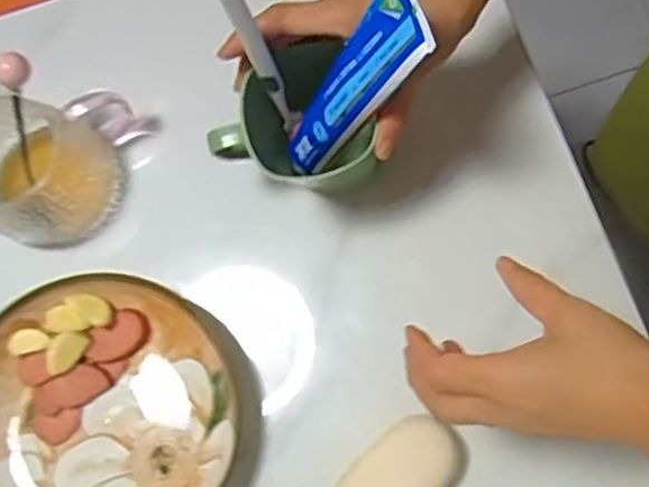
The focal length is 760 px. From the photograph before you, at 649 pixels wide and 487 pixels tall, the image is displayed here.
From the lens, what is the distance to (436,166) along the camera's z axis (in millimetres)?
570

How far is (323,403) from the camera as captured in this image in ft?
1.800

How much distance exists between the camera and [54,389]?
0.549m

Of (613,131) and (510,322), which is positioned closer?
(510,322)

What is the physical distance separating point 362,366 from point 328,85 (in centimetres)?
20.5

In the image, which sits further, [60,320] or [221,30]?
[221,30]

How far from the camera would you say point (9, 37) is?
630 millimetres

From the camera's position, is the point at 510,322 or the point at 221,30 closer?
the point at 510,322

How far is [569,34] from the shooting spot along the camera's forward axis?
102.7 cm

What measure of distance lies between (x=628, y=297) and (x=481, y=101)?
185 mm

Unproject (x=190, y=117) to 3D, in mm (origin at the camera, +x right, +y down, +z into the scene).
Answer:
(-111, -108, 659)

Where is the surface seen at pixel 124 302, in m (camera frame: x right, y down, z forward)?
(-0.138, 0.041, 0.556)

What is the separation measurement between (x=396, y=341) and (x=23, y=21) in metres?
0.392

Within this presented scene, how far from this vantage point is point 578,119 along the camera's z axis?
111.0 cm

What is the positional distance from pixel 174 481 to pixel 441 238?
254mm

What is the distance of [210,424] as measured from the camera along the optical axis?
0.539m

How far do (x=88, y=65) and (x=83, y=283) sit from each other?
19.6 centimetres

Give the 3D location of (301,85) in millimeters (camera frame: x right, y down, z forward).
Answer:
(-15, -116, 561)

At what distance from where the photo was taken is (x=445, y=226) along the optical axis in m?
0.562

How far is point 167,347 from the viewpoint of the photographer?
1.828ft

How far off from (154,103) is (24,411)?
10.22 inches
